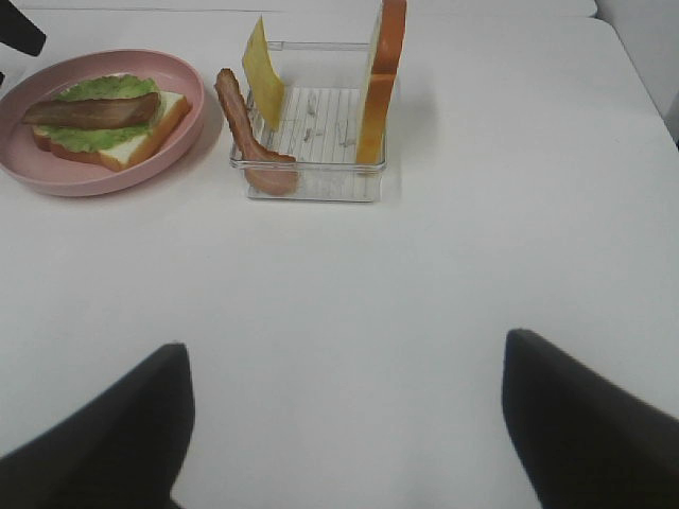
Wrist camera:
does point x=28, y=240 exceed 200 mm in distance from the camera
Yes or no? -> yes
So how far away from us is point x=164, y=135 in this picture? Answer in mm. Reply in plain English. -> Seen from the camera, point x=164, y=135 lies at a depth of 525 mm.
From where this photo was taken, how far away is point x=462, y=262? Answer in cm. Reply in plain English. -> From where the picture was taken, point x=462, y=262 is about 43.1 cm away.
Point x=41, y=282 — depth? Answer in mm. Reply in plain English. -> Along the camera's viewing axis, point x=41, y=282 is 427 mm out.
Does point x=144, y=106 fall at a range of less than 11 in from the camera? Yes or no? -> no
